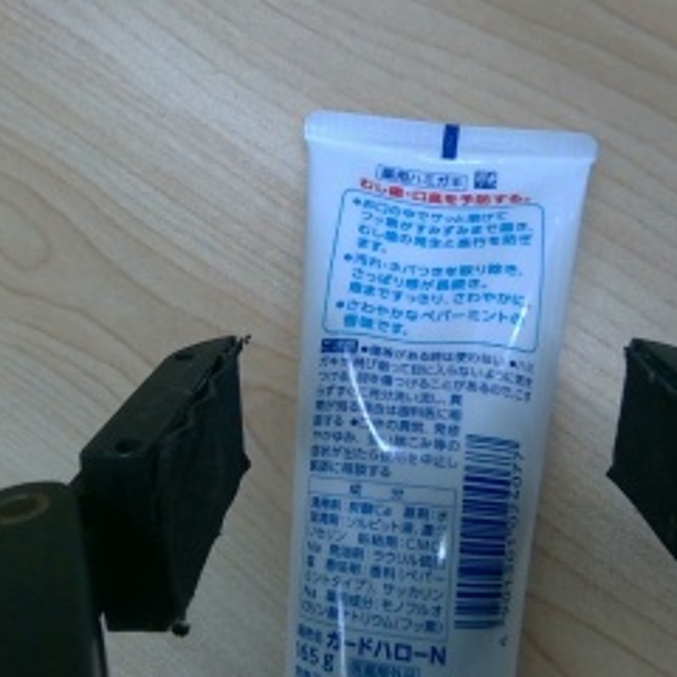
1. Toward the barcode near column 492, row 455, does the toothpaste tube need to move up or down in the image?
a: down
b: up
a
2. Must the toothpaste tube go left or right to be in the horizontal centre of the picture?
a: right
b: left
b
